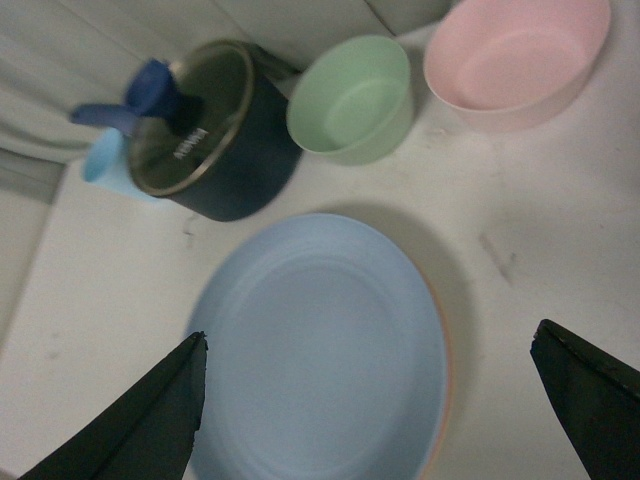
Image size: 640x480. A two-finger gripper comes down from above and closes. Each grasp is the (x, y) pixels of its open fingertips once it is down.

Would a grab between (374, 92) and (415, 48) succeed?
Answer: Yes

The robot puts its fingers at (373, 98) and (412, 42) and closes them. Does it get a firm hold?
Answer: Yes

